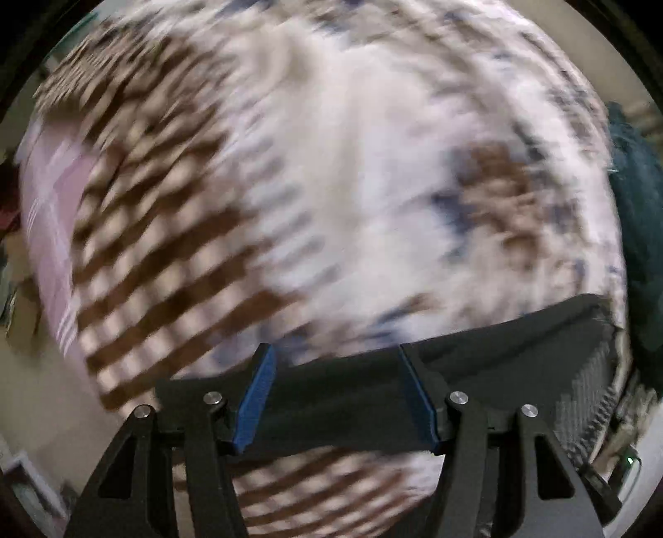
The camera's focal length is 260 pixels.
How far does the brown-and-white checked cloth at column 158, row 232 lie from the point of view of this shot?
around 15.4 cm
What is the distance between the camera and the sweater at column 497, row 344?
around 21.3 cm
Is the spot at pixel column 395, row 238 nearer than 10 cm to the camera or not?
no
Could you work out the distance between the brown-and-white checked cloth at column 158, row 232 and the spot at pixel column 386, row 130?
around 21.0 cm
Less than 10 cm between the lens and the spot at pixel column 386, row 130?
no
